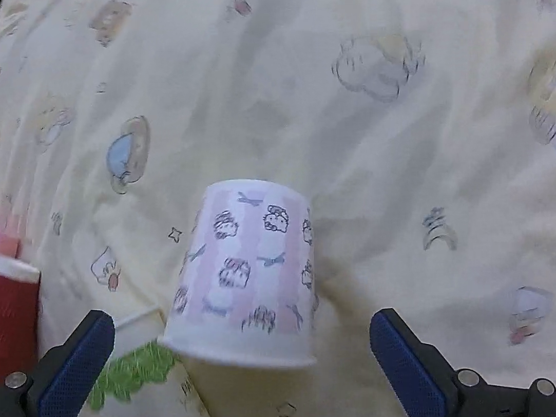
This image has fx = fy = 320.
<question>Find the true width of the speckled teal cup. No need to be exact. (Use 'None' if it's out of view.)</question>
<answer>None</answer>
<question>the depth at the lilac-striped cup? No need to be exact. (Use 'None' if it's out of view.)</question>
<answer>4in</answer>
